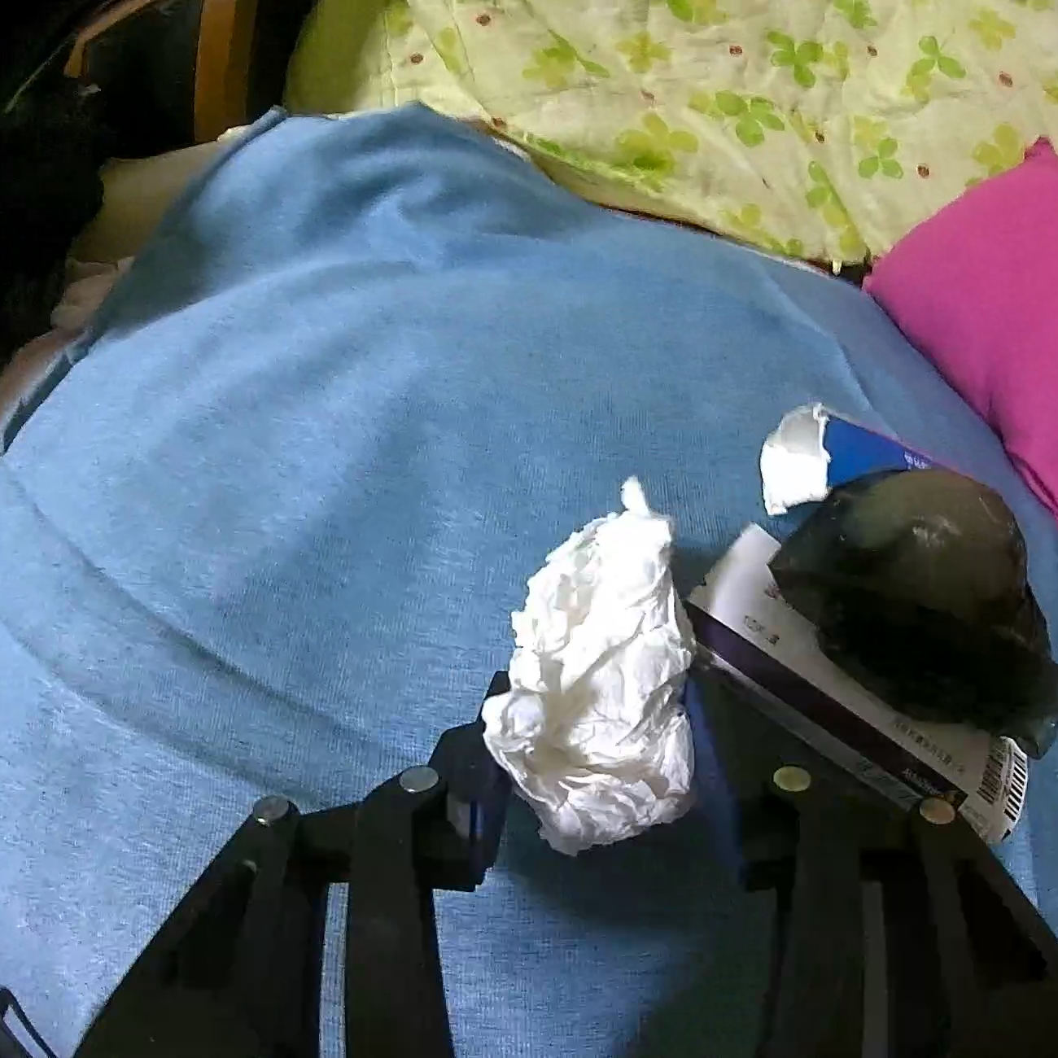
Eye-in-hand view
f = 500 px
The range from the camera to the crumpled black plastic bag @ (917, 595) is 9.5 centimetres.
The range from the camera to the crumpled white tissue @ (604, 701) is 9.7 centimetres.
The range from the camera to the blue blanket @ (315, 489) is 14.7 centimetres.
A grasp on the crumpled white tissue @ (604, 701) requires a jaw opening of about 3.7 centimetres.
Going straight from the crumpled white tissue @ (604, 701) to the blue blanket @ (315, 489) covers 11.9 centimetres.
